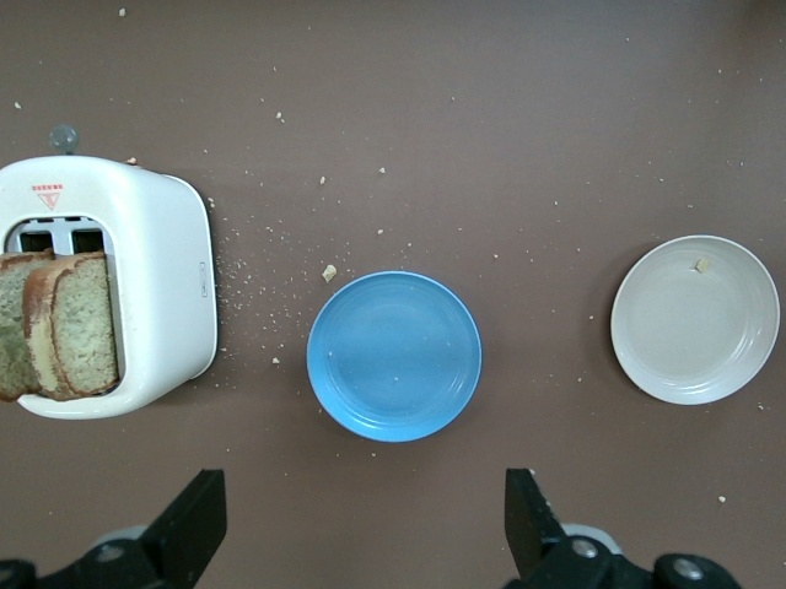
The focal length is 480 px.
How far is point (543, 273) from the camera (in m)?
0.556
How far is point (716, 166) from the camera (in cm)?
54.6
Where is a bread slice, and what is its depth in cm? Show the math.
Position in the image: (66, 306)
Edges: (61, 258), (76, 398)
Span in the image = √((76 - 61)² + (398 - 258)²) = 141 px
True span ≈ 10.4 cm
Distance = focal length × true span / span in the image = 480 × 10.4 / 141 = 35.4 cm
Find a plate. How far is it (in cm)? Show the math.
Position in the image: (394, 340)
Edges: (307, 356), (480, 356)
Span in the image = 480 - 307 = 173 px
True span ≈ 19.7 cm
Distance = focal length × true span / span in the image = 480 × 19.7 / 173 = 54.7 cm
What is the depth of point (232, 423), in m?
0.569
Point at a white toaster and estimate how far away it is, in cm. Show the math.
Position in the image: (64, 203)
Edges: (96, 157), (123, 412)
Span in the image = √((123 - 96)² + (412 - 157)²) = 256 px
True span ≈ 21.4 cm
Distance = focal length × true span / span in the image = 480 × 21.4 / 256 = 40.1 cm
